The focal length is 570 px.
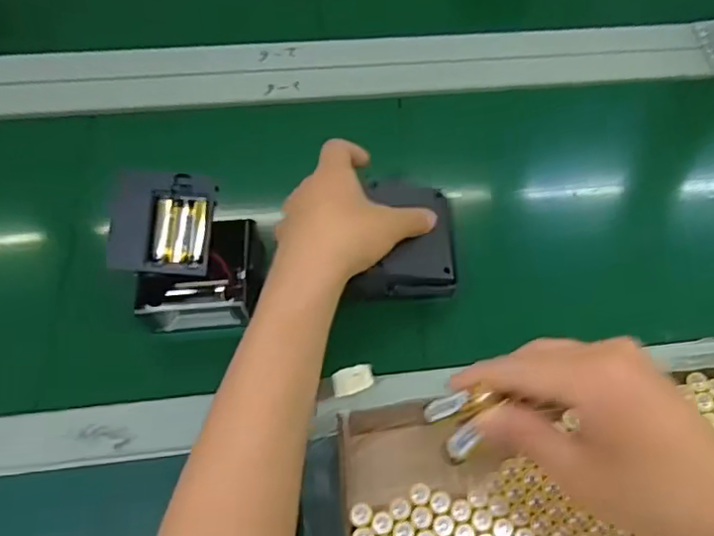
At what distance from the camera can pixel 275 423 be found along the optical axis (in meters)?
0.340

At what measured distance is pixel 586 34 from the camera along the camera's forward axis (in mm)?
672

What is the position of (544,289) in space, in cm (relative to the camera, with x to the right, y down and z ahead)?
(33.4, 4.0, 97.6)

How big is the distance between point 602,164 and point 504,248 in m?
0.218

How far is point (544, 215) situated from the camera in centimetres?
95.8

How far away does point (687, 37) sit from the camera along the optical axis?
24.82 inches

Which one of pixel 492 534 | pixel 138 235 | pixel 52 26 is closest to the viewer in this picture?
pixel 492 534

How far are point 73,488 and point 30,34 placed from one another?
1.175m

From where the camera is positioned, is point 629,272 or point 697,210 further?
point 629,272

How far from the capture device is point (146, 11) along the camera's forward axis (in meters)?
1.467

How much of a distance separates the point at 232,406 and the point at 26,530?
246 millimetres

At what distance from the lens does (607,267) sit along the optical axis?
3.012 feet

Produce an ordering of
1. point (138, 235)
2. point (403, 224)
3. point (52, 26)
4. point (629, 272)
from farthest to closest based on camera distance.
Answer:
point (52, 26), point (629, 272), point (138, 235), point (403, 224)

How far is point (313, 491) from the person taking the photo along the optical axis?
0.408m

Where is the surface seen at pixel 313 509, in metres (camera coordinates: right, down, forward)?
(-0.029, 0.170, 0.400)

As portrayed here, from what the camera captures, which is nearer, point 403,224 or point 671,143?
point 403,224

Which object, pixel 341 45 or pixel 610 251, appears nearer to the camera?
pixel 341 45

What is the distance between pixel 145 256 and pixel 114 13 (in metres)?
1.176

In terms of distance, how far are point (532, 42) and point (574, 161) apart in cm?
27.4

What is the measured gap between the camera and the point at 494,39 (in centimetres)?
68.8

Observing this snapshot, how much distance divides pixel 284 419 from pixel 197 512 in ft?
0.217

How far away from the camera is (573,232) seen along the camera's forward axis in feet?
3.072

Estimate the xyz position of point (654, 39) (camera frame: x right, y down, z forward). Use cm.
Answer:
(35.2, -26.9, 64.7)
